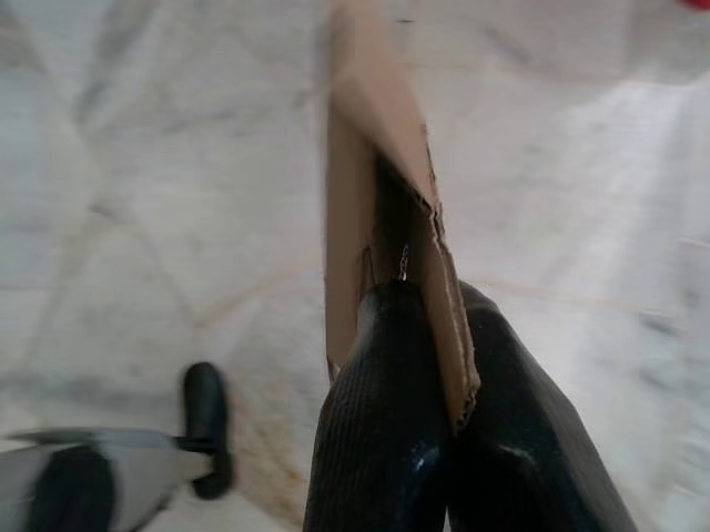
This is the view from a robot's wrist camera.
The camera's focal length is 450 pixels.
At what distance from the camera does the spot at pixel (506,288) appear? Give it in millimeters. Roughly 649 mm.
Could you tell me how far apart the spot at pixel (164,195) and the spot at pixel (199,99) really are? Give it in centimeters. About 17.7 cm apart.
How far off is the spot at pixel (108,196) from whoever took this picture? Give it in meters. 0.784 m.
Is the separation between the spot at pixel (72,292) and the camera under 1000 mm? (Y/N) Y.
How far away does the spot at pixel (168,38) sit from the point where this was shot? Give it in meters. Its depth is about 0.789 m.
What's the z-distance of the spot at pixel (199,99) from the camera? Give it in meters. That's 0.776 m.
